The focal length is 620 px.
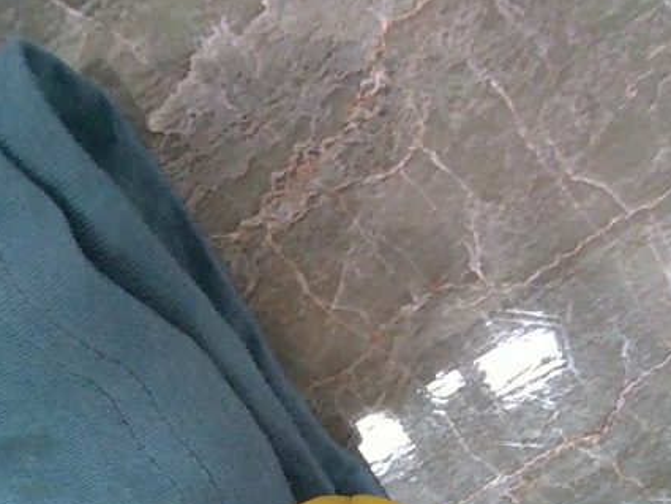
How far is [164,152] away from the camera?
0.329 ft

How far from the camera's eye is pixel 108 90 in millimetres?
98

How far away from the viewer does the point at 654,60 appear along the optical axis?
0.101 m

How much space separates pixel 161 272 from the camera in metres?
0.096

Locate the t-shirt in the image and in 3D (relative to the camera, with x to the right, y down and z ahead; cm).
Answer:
(0,395), at (-5.2, 2.2, 9.5)

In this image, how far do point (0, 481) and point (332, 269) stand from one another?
65 millimetres

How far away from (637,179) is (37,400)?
0.344 ft

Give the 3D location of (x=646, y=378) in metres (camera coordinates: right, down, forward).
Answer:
(0.059, 0.024, 0.113)

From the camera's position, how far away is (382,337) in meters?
0.109

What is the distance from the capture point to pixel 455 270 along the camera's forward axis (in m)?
0.107

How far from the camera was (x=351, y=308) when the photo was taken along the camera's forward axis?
4.23 inches

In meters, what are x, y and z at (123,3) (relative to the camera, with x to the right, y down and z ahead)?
(-0.032, -0.037, 0.096)

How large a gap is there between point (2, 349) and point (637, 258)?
4.17 inches

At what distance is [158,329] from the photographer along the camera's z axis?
9.6 cm
